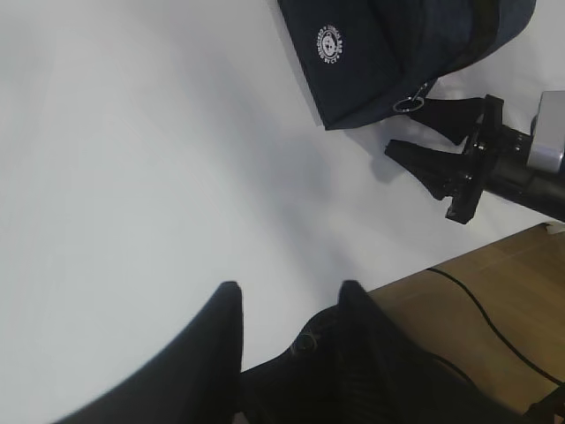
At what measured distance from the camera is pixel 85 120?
42.2cm

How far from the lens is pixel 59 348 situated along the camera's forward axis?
1.283 ft

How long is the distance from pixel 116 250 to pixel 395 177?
30.5 centimetres

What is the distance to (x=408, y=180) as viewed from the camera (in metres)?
0.496

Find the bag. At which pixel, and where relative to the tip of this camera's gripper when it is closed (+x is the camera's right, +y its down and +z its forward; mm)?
(379, 62), offset (80, -147, 250)

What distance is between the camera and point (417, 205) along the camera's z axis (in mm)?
495

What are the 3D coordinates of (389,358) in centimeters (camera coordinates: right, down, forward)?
(2.0, 2.9, 8.0)

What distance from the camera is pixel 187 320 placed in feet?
1.380

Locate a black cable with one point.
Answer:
(484, 313)

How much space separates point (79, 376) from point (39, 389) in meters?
0.034

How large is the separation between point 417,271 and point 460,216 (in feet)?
0.505

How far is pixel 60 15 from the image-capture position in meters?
0.431

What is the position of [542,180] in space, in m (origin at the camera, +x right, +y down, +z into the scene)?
(0.187, -0.012, 0.316)

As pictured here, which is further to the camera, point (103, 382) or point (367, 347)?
point (103, 382)

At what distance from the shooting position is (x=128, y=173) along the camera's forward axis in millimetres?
425

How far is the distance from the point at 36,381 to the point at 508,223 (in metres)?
0.521

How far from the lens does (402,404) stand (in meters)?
0.065

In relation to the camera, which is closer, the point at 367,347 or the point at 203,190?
the point at 367,347
